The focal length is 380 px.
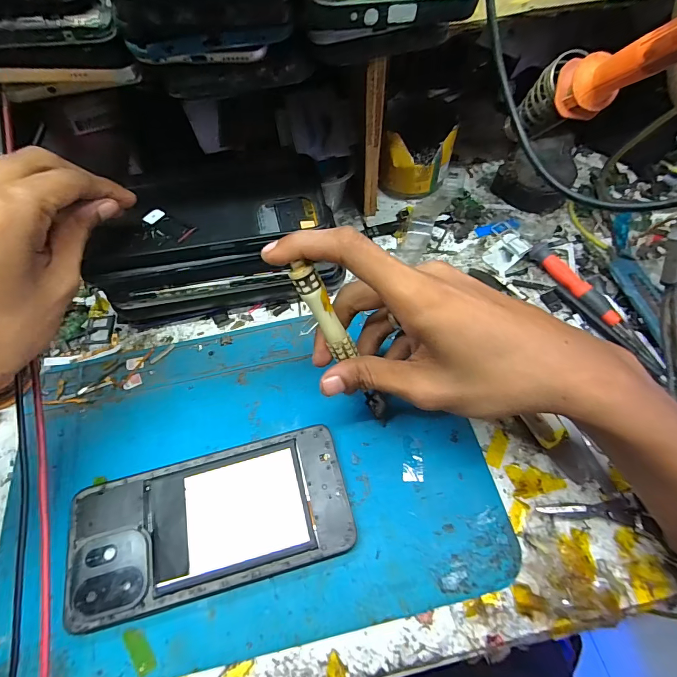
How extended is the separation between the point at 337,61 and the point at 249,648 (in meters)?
0.315

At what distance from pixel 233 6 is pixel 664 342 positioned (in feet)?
1.045

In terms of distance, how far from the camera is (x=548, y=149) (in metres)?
0.361

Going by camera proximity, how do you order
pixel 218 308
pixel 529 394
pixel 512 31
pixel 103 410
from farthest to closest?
pixel 512 31 → pixel 218 308 → pixel 103 410 → pixel 529 394

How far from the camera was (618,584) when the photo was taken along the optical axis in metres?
0.211

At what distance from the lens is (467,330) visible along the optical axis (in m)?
0.165

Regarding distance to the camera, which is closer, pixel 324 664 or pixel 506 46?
pixel 324 664

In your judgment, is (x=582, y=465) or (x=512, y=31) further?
(x=512, y=31)

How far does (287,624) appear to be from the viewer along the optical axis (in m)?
0.208

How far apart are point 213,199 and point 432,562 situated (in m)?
0.275

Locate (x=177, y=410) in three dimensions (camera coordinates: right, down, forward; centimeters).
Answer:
(-11.2, 5.1, 26.8)

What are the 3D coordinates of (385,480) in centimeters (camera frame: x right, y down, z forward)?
(3.0, 8.9, 24.0)

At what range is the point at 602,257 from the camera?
1.042ft

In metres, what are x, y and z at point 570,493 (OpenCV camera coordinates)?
(0.142, 0.095, 0.235)

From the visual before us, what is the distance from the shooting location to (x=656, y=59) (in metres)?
0.184

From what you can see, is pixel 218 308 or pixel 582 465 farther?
pixel 218 308

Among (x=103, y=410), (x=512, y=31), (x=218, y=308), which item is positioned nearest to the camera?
(x=103, y=410)

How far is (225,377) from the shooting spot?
10.92 inches

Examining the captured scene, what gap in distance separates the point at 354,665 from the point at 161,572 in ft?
0.376

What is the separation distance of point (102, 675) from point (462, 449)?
0.233m

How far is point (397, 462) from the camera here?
0.245 metres

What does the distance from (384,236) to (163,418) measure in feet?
0.752

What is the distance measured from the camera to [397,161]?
1.062ft
